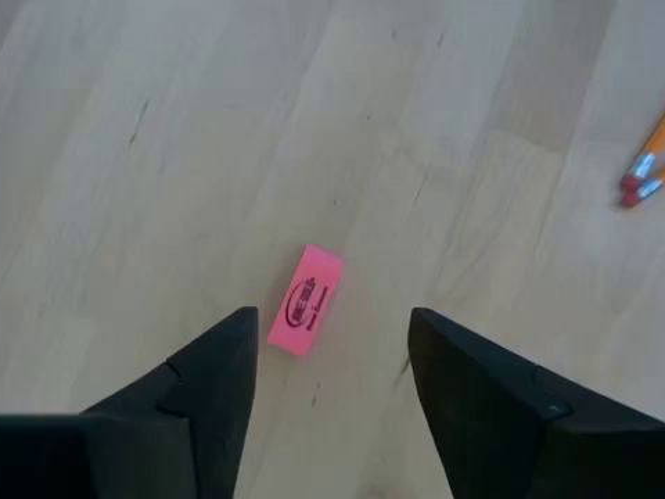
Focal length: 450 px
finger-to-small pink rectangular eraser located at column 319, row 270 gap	0.105 meters
